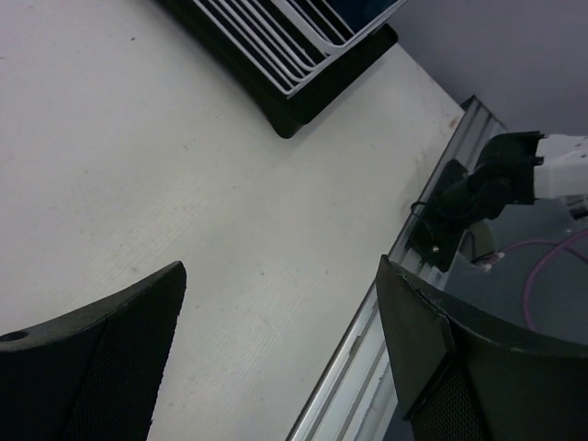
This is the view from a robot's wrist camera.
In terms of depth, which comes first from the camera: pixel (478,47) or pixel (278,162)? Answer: pixel (278,162)
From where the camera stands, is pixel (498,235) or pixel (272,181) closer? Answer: pixel (272,181)
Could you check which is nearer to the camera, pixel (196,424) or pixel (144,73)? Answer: pixel (196,424)
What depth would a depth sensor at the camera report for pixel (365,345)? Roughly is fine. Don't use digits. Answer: forty-one centimetres
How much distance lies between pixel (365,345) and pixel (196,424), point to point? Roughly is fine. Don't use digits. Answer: twenty centimetres
